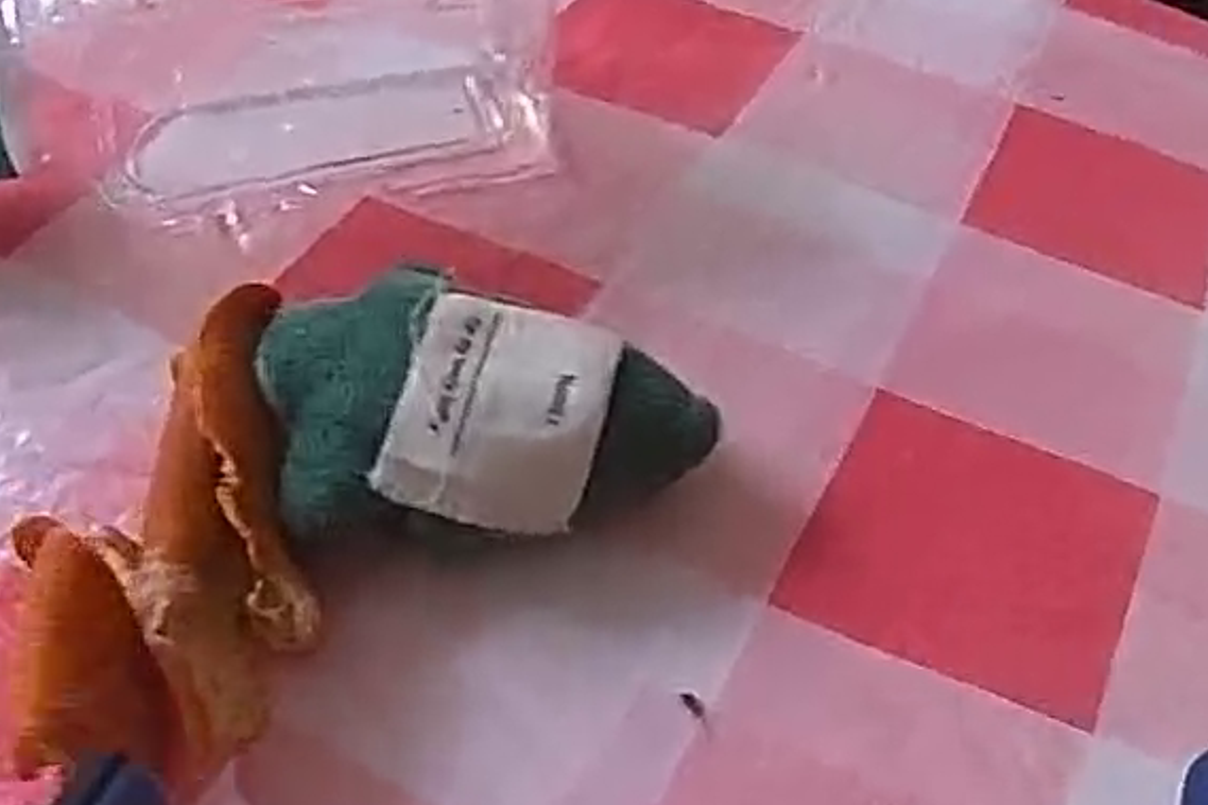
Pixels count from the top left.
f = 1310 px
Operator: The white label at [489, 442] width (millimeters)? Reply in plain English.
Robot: 30mm wide.
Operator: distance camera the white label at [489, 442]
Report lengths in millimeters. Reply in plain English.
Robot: Maybe 195mm.
